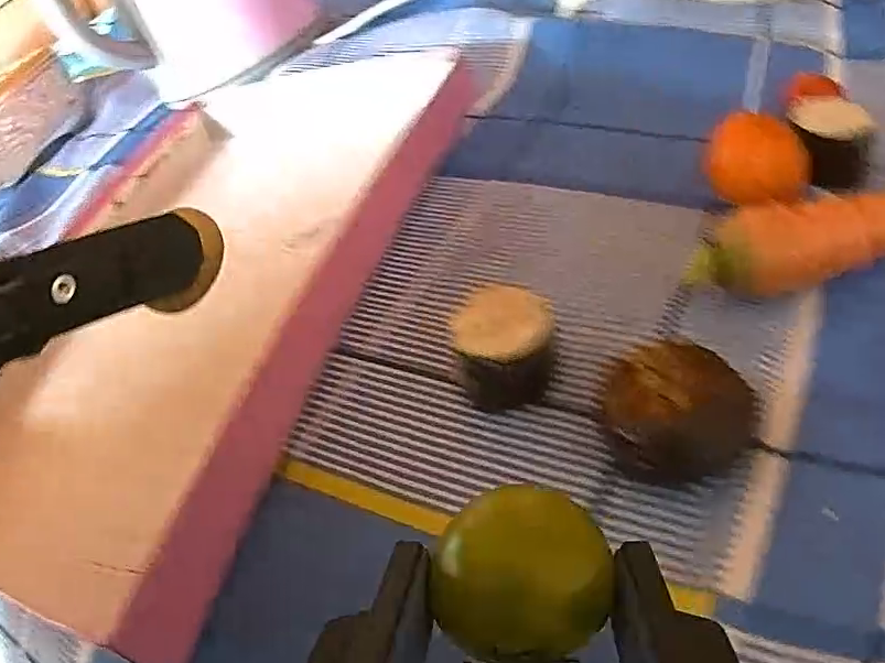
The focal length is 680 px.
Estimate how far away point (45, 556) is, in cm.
18.9
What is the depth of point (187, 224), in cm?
13.8
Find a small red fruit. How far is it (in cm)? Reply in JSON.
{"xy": [811, 87], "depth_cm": 25.1}
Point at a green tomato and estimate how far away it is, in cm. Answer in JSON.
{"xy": [521, 575], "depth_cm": 10.3}
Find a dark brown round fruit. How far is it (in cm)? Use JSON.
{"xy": [679, 410], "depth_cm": 16.1}
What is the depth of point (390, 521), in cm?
17.9
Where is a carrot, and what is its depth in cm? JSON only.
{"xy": [822, 241], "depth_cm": 19.3}
